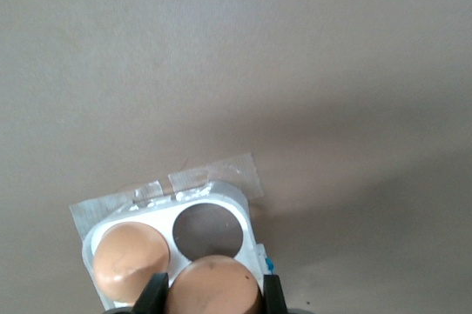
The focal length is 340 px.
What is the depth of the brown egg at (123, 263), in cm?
17.6
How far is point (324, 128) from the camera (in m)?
0.209
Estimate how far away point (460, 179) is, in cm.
21.4
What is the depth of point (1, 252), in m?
0.241
